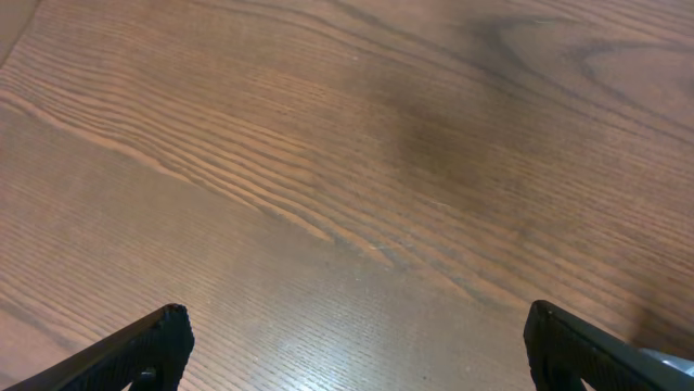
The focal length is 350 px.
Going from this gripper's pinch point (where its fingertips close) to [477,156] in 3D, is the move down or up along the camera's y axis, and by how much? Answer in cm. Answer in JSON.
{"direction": "up", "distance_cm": 7.0}

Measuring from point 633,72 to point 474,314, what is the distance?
27.0cm

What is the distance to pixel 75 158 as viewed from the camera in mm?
383

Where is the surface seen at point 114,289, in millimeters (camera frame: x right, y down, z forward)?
(-236, 93, 349)

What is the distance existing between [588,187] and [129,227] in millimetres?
444

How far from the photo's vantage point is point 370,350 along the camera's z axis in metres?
0.309

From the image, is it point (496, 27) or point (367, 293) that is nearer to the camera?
point (367, 293)

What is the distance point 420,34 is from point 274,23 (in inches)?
6.21

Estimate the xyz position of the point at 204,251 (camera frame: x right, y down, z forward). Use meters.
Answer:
(-0.143, 0.054, 0.345)

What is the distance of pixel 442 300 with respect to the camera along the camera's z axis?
309mm

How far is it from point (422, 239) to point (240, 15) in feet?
1.030

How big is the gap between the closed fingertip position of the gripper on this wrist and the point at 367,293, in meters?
0.230

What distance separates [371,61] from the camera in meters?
0.361

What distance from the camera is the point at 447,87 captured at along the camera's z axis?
0.345 m

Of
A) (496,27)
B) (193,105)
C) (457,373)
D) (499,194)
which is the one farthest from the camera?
(193,105)

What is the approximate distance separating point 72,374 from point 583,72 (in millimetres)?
411

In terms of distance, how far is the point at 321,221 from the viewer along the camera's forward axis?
0.336 metres

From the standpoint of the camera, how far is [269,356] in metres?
0.318

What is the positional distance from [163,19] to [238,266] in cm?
30.1

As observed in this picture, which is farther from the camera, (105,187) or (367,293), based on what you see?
(105,187)

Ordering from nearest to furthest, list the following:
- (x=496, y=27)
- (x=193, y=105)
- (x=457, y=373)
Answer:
1. (x=457, y=373)
2. (x=496, y=27)
3. (x=193, y=105)

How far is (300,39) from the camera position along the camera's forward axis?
1.232 ft

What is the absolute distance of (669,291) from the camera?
28.9 centimetres

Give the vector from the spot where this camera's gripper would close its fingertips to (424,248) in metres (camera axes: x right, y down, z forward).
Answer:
(0.069, 0.013, 0.224)

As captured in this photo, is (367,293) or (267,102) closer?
(367,293)

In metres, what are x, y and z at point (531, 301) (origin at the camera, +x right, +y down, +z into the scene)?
(0.156, 0.090, 0.300)

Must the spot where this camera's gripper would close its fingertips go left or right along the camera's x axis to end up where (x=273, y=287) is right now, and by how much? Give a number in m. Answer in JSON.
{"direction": "left", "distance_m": 0.070}
